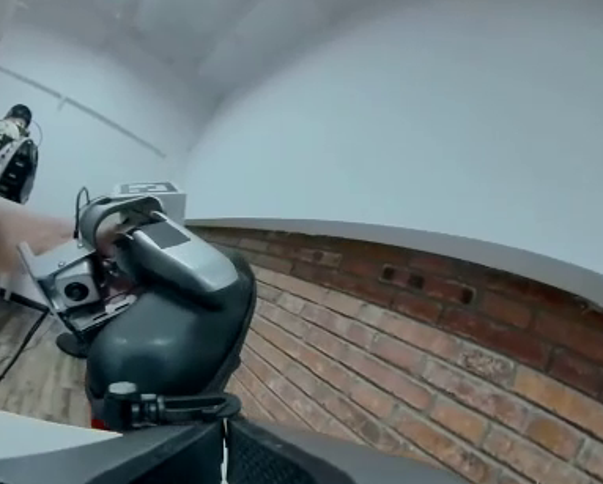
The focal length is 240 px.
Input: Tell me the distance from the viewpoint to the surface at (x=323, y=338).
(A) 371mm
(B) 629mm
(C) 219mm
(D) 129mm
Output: B
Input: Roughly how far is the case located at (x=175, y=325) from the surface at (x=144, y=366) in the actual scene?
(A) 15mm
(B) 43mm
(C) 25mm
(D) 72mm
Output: C
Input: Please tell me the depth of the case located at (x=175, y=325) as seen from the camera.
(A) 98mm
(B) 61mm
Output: A
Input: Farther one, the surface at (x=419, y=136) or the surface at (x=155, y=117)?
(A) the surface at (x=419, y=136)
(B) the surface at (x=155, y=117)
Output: B
